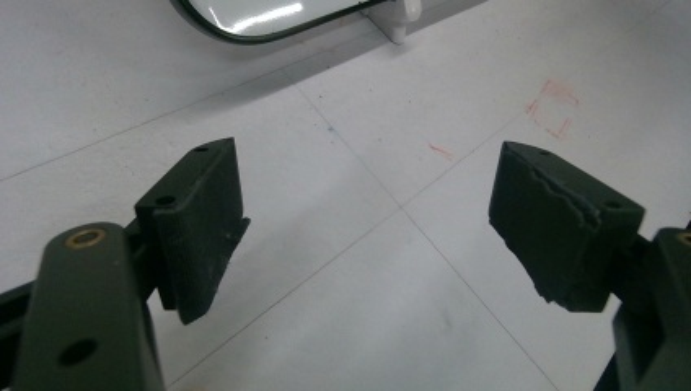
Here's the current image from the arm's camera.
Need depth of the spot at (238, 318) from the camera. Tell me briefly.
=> 125 mm.
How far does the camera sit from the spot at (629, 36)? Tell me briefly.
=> Somewhere near 289 mm.
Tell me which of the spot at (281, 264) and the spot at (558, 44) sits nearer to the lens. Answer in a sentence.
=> That would be the spot at (281, 264).
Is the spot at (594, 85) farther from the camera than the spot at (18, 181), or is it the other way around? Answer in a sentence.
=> That's the spot at (594, 85).
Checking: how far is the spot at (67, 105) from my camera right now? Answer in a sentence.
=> That's 145 mm.
